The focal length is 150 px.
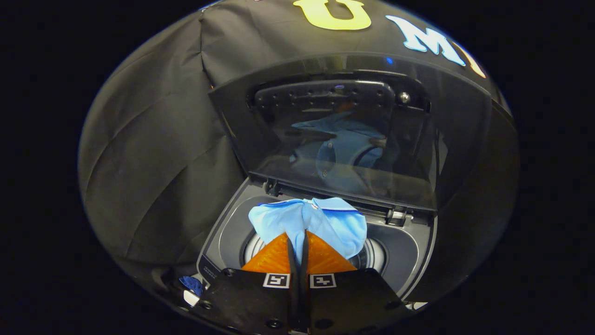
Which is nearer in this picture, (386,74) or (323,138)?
(386,74)

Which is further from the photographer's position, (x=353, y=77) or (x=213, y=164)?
(x=213, y=164)

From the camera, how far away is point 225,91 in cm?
16.4

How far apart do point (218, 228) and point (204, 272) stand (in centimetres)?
12.2

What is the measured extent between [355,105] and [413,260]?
0.246m

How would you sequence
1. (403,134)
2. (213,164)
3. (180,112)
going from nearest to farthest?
(403,134) < (180,112) < (213,164)

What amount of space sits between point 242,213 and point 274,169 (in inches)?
4.92

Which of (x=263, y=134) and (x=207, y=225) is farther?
(x=207, y=225)

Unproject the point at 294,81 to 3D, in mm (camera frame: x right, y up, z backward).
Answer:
(-8, 111, -132)

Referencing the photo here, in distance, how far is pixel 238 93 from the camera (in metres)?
0.163

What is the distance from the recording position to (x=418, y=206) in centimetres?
18.0

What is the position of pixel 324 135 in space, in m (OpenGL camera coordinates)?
(0.027, 0.053, -0.177)

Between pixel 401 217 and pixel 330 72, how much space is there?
23.9 centimetres

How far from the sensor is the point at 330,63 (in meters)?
0.103

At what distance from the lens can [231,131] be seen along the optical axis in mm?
237

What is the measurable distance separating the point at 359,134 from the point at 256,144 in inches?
6.40

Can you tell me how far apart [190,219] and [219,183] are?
266 millimetres

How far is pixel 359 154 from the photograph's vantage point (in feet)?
0.580

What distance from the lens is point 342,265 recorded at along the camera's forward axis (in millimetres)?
79

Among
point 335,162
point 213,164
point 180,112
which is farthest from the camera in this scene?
point 213,164

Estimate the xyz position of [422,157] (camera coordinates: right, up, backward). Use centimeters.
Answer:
(13.9, 2.2, -13.5)

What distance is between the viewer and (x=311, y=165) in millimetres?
232

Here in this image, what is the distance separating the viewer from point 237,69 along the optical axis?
1.446 ft
